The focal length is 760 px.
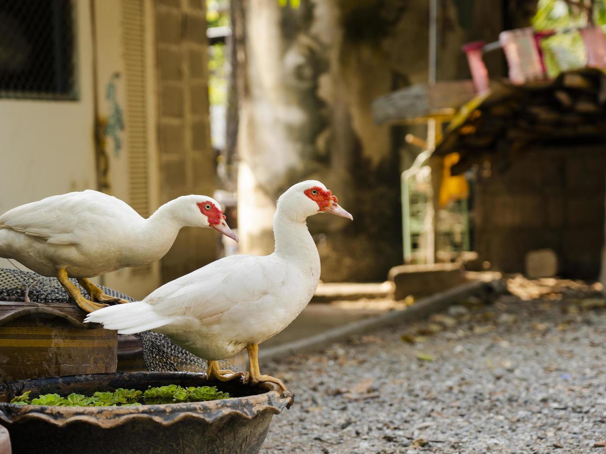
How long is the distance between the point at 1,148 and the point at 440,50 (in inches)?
266

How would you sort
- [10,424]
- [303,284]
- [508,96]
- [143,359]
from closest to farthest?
[10,424]
[303,284]
[143,359]
[508,96]

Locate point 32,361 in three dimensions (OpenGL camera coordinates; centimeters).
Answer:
(-108, -54, -305)

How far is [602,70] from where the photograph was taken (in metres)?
7.85

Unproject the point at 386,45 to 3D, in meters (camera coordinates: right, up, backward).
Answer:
(1.24, 2.70, -11.33)

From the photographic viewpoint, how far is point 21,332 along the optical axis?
302 centimetres

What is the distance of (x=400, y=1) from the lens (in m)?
11.3

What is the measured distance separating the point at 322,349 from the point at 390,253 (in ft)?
16.1

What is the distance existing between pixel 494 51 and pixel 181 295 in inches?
380

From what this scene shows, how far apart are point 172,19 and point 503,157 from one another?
4354 millimetres

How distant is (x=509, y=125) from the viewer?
29.1ft

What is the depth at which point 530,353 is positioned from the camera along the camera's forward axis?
6.15 meters

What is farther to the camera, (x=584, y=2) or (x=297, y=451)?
(x=584, y=2)

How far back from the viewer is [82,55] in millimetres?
6596

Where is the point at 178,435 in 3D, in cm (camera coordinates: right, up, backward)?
(-42, -70, -256)

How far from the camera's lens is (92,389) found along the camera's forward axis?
3.04 metres

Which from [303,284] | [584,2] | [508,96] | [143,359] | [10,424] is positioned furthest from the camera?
[584,2]

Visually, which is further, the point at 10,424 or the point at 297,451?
the point at 297,451

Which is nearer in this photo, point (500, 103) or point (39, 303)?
point (39, 303)

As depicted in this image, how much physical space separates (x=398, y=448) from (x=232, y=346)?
56.5 inches

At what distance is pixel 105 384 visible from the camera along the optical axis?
10.1ft

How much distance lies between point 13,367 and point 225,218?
1.04 meters

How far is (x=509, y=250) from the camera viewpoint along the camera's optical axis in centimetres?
1123
